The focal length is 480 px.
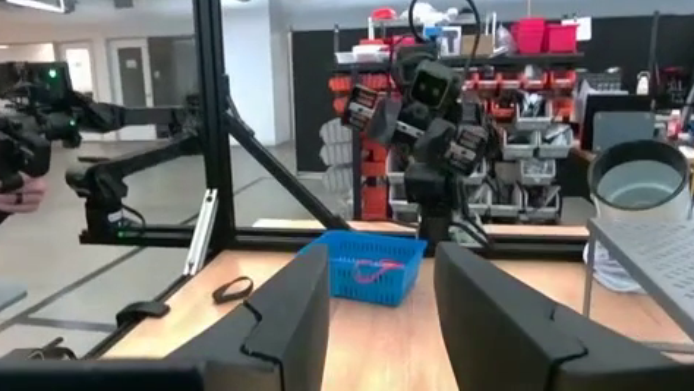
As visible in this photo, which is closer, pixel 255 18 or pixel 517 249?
pixel 517 249

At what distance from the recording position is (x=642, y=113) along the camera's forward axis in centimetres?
210.0

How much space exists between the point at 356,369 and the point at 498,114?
1979 mm

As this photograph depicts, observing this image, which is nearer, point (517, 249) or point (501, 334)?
point (501, 334)

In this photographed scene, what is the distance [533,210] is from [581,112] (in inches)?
20.48

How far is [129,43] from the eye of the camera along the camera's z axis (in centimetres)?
465.3

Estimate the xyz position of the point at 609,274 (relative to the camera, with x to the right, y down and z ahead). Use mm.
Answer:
(359, 108, 655)

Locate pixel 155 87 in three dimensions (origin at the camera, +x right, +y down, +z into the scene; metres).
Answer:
(-1.965, -1.115, 4.754)

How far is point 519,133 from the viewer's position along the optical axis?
227.1 centimetres

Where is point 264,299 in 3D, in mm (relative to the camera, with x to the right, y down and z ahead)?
(-13, 16, 75)

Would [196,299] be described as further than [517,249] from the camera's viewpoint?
No

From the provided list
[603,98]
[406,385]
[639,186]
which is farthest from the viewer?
[603,98]

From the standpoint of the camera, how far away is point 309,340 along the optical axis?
75 millimetres

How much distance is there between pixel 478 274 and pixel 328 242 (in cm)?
63.8

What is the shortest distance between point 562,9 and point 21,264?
15.674ft

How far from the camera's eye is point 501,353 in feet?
0.24

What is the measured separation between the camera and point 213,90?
0.75 meters

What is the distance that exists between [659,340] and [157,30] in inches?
200.01

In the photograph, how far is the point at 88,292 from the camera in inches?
96.25

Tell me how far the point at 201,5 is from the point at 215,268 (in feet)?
1.36

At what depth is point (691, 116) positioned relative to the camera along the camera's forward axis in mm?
3374

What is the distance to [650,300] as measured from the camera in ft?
2.00

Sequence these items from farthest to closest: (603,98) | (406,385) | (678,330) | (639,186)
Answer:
(603,98) > (639,186) > (678,330) > (406,385)
